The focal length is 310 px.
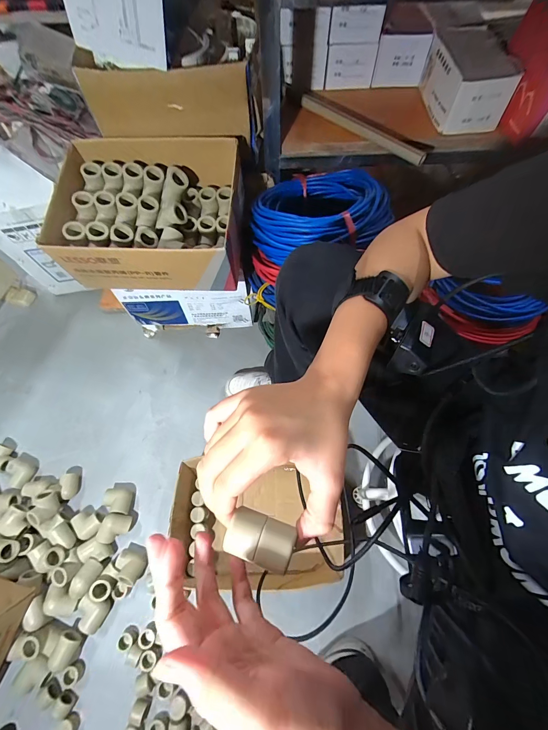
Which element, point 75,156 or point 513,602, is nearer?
point 513,602

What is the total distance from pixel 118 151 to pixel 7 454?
648 mm

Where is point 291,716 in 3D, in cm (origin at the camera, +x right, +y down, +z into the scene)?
(0.7, 14.5, 12.6)

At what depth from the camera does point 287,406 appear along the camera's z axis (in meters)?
0.20

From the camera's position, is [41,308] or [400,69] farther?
[41,308]

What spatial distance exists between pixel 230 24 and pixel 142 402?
0.76 metres

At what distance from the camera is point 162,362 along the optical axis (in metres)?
0.77

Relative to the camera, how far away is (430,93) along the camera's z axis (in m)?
0.54

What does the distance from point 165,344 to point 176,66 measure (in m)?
0.53

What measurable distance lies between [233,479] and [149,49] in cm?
56.1

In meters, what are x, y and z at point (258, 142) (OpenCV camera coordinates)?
(-0.029, -0.404, 0.559)

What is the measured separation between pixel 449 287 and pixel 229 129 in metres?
0.47

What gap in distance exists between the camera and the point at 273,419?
0.19 meters

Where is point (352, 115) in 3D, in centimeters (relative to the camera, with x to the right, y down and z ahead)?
(14.4, -45.9, 56.7)

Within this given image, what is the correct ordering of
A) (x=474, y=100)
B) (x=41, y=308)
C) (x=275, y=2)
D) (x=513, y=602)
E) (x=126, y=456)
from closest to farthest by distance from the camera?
(x=513, y=602) < (x=275, y=2) < (x=474, y=100) < (x=126, y=456) < (x=41, y=308)

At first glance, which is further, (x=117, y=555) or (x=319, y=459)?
(x=117, y=555)

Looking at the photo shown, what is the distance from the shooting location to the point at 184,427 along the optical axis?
0.70m

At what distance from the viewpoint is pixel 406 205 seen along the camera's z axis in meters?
0.75

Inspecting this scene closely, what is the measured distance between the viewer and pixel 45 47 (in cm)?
59.4

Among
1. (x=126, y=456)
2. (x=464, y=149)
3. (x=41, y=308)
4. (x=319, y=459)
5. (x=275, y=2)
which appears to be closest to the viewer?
(x=319, y=459)

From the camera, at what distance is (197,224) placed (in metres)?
0.56

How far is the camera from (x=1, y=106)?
53.5cm

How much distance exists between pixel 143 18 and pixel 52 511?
2.585 feet
